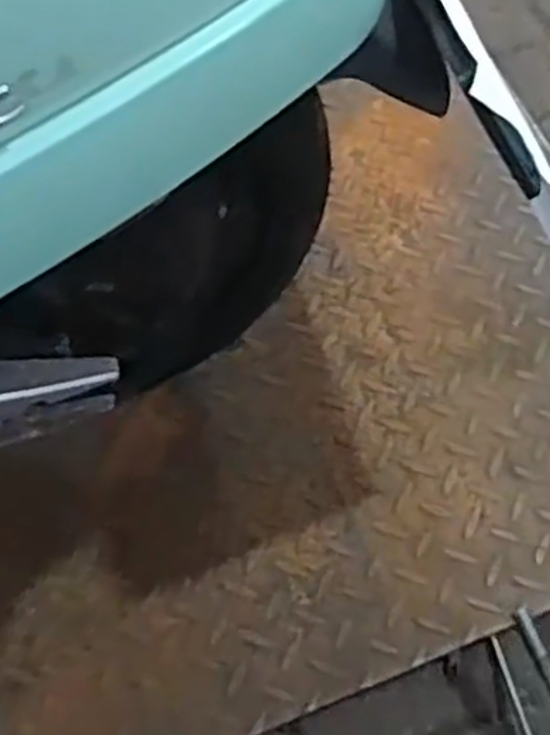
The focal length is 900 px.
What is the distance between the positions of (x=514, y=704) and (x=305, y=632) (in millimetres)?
169

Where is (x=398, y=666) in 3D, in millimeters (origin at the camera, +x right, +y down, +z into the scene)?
(97, 233, 698)

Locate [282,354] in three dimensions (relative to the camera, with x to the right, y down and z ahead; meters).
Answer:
(0.008, -0.012, 0.832)

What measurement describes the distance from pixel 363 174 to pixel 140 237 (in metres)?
0.376

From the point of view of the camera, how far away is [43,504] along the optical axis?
0.801 metres

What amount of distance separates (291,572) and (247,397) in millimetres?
163

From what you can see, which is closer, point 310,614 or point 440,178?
point 310,614

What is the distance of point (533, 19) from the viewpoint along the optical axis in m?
1.042

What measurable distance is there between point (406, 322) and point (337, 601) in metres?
0.274

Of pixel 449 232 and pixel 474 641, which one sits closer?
pixel 474 641

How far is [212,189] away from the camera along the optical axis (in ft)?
2.028

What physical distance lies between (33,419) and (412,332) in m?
0.387

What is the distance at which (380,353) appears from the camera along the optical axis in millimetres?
834

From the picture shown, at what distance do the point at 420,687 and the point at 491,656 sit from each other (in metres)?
0.062

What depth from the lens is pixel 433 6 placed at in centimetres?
44.8

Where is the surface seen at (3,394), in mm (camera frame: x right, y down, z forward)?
(-158, 16, 545)

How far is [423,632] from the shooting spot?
2.313ft

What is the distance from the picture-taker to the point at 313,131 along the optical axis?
0.606 m

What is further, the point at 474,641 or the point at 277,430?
the point at 277,430

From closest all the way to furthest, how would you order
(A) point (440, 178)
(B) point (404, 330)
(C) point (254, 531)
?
(C) point (254, 531) < (B) point (404, 330) < (A) point (440, 178)

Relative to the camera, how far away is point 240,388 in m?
0.813

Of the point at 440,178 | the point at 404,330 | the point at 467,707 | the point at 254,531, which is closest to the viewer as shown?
the point at 467,707

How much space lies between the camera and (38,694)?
700mm
